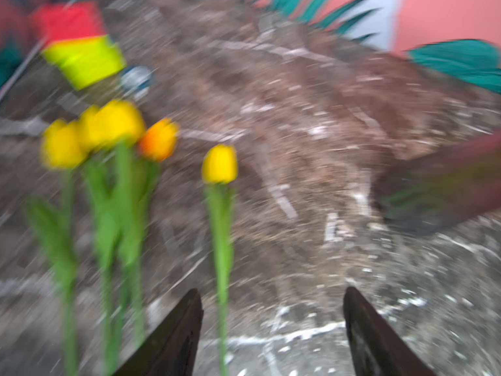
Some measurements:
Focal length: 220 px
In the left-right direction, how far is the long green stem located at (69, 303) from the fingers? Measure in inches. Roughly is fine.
left 7 inches

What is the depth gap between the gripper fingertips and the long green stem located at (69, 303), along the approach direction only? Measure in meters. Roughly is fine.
approx. 0.07 meters

